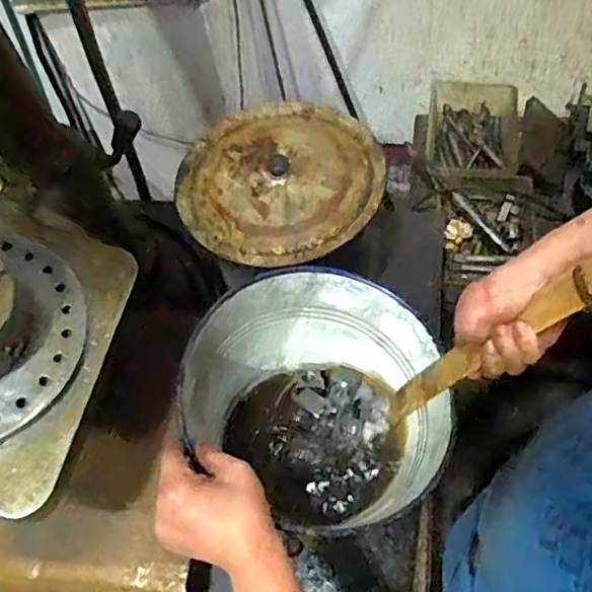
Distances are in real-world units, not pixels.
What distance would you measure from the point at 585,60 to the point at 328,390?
3.616 ft

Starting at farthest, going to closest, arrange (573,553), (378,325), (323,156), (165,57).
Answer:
(165,57) > (323,156) > (378,325) > (573,553)

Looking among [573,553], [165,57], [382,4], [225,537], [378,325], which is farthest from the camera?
[382,4]

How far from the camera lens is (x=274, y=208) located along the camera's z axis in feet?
2.344

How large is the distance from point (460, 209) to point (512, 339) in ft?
2.349

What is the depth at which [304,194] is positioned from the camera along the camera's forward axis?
0.718 meters

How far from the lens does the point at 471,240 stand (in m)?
1.118

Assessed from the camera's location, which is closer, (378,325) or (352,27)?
(378,325)

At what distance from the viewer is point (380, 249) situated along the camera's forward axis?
92.3 cm

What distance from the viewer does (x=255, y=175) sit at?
0.734 m

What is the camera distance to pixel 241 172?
74.3 centimetres

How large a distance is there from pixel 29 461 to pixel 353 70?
3.973 feet

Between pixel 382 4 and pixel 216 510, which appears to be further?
pixel 382 4

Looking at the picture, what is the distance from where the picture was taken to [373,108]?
4.992 feet

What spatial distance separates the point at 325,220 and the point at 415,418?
25.0cm

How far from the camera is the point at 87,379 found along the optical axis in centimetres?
53.8

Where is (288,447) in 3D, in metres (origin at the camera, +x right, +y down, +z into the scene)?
(-0.008, 0.163, 0.646)

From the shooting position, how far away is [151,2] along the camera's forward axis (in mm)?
1053

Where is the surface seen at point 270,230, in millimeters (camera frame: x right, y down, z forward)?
(-30, -77, 706)

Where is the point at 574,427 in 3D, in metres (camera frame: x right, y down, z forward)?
(0.169, 0.080, 0.365)

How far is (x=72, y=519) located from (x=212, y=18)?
854 mm

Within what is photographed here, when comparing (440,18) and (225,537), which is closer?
(225,537)

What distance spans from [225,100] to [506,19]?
2.058 ft
